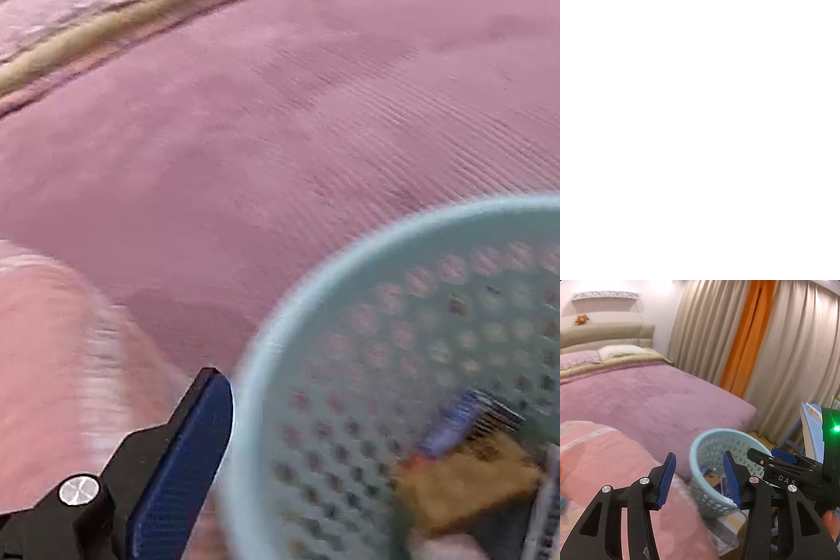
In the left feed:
Quick one: depth of the light-blue perforated basket at [524, 211]? Use centimeters. Leave out the unit.
27.9
i need the depth for the blue packet at [465, 419]
Use centimeters. Leave out the unit.
36.4
Does the brown paper bag at [470, 483] fall at a range of less than 56 cm from the camera? Answer yes or no.
yes
From the camera, how far is the spot at pixel [203, 217]? Use centimeters. Leave out the unit.
68.0
